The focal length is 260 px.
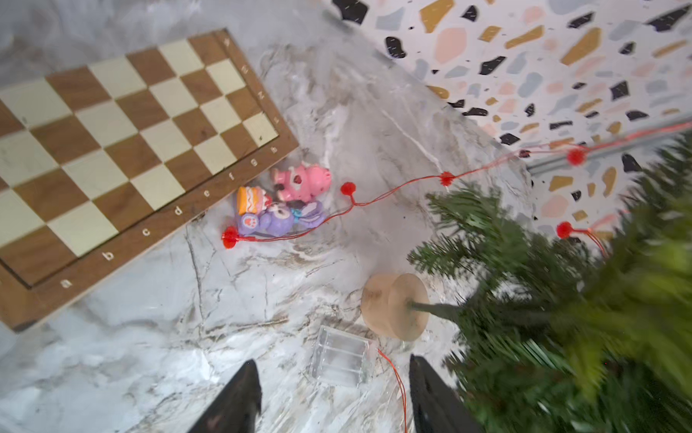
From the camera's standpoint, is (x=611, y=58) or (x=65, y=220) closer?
(x=65, y=220)

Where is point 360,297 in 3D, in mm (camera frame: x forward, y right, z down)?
(329, 18, 98)

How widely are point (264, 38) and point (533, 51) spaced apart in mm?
430

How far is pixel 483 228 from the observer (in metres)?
0.188

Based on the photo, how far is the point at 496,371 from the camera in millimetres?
157

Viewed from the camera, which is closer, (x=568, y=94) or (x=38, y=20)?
(x=38, y=20)

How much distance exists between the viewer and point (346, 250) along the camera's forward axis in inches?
12.88

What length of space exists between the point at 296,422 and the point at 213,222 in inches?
8.04

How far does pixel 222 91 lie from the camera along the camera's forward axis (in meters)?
0.236

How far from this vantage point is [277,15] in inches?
12.69

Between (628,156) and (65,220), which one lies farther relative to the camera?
(628,156)

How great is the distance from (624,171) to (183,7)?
2.966 ft

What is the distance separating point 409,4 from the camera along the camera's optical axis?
391mm

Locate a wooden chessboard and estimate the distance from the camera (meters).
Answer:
(104,152), 0.179 meters

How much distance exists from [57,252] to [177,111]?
123 mm

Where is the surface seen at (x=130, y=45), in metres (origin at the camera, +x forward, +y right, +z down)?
(0.224, -0.188, -0.139)

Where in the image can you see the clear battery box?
(342, 360)

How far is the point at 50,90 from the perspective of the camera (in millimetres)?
168

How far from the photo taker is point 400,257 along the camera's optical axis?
15.07 inches
